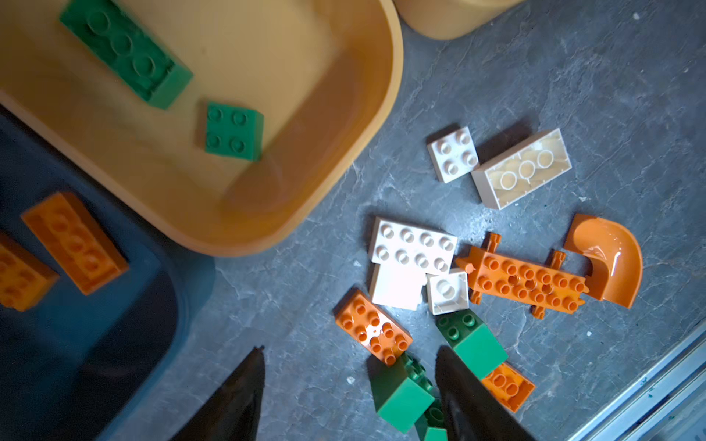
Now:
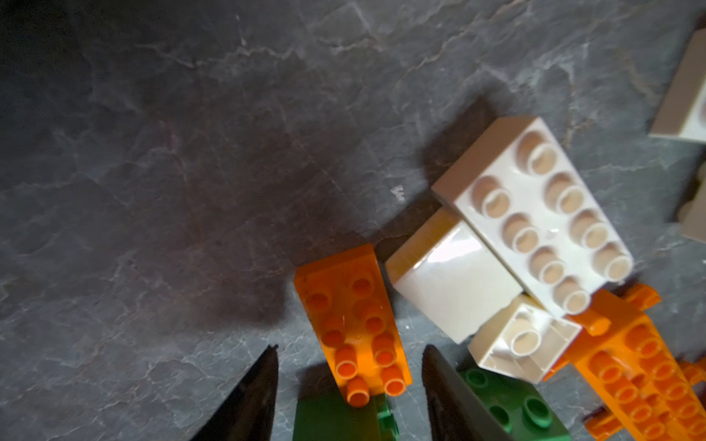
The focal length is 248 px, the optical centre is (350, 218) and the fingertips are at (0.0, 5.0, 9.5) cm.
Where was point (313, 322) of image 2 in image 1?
[352, 335]
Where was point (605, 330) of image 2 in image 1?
[473, 268]
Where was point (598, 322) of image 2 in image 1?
[466, 267]
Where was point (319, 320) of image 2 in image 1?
[354, 332]
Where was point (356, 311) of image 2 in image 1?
[366, 320]
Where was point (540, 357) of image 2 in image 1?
[463, 294]
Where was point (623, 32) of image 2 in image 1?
[401, 162]
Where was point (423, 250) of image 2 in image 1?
[374, 282]
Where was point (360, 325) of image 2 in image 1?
[371, 325]
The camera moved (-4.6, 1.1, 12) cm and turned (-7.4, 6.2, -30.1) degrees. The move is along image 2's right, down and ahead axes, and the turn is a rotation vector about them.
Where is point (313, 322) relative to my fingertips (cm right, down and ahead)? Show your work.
Match in image 1: (352, 335)
Lens distortion: small, but non-square pixels can throw off triangulation
Depth ≈ 9.5 cm
Right of the camera ≈ -1.4 cm
Down from the camera ≈ 3.7 cm
Offset = (right, down, depth) - fingertips = (-1.4, 3.7, 9.5) - (0.0, 5.0, 9.5) = (-1.4, -1.3, 0.0) cm
Is that point where the fingertips would close? maybe
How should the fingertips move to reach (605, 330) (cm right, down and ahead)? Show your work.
Match in image 1: (473, 268)
Lens distortion: small
Corrected for the turn = (473, 268) rotated by (7.4, -6.2, 30.1) degrees = (409, 280)
Parallax in x = 409 - 605 = -196 px
Pixels from centre = 409 - 350 = 59 px
Depth = (focal length × move right - pixels from centre × move ahead) / parallax = (248 × (-4.6) - 59 × 12) / (-196) = (-1140.8 - 708) / (-196) = -1848.8 / (-196) = 9.4 cm
Right of the camera ≈ 9.8 cm
Down from the camera ≈ 4.0 cm
Offset = (right, down, depth) - fingertips = (9.8, 4.0, 9.4) - (0.0, 5.0, 9.5) = (9.8, -1.0, -0.1) cm
Is that point where the fingertips would close? no
